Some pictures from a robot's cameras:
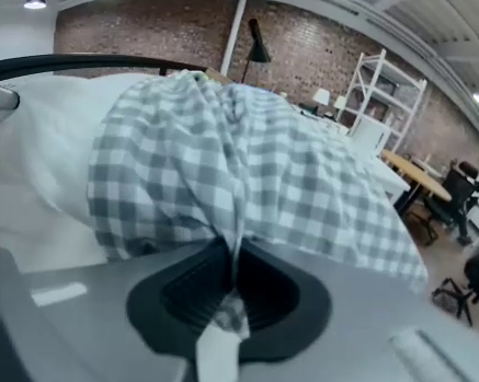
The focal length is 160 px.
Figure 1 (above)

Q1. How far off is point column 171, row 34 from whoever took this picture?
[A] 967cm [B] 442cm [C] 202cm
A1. [C]

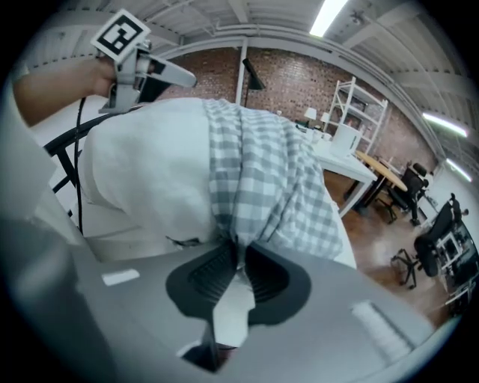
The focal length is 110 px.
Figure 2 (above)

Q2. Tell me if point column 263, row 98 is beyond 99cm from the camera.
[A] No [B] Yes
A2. [B]

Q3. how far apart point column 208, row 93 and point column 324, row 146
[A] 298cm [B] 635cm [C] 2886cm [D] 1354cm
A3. [A]

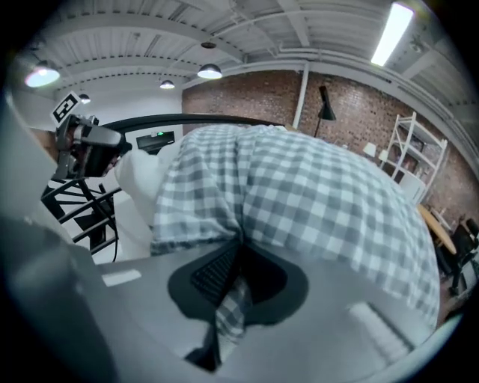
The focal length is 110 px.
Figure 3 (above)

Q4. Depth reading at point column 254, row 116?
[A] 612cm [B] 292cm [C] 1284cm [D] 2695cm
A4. [B]

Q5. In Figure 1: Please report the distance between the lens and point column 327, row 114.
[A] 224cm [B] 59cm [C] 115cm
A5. [A]

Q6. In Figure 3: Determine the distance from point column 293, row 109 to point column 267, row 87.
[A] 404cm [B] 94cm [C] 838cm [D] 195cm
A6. [B]

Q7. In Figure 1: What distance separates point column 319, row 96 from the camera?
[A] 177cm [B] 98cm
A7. [A]

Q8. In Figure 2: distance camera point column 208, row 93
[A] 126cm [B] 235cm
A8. [B]

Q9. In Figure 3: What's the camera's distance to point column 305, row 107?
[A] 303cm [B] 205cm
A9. [B]

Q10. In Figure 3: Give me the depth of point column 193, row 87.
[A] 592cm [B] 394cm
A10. [B]

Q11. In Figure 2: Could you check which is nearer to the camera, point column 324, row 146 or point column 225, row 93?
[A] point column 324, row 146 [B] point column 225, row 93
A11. [A]

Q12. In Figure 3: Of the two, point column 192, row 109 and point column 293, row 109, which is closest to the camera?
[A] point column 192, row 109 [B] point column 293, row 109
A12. [B]

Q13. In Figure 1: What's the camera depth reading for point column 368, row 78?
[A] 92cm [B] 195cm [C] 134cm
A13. [B]

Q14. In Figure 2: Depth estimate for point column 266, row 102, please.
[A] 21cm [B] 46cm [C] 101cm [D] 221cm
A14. [D]

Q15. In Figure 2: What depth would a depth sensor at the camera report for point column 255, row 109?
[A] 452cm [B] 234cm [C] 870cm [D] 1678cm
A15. [B]

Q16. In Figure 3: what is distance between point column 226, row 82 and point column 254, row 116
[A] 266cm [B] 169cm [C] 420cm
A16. [B]

